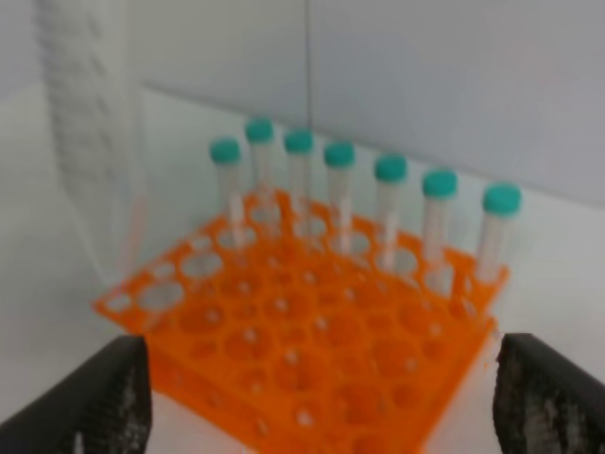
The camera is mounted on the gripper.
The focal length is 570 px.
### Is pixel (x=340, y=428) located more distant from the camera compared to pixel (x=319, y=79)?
no

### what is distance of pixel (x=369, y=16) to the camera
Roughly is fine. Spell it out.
fifty-three centimetres

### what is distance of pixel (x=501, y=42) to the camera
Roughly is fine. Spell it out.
forty-seven centimetres

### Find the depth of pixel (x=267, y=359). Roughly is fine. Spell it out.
thirty-two centimetres

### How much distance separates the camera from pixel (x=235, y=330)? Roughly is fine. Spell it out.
thirty-three centimetres

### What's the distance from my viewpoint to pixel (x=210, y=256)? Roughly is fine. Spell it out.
thirty-nine centimetres

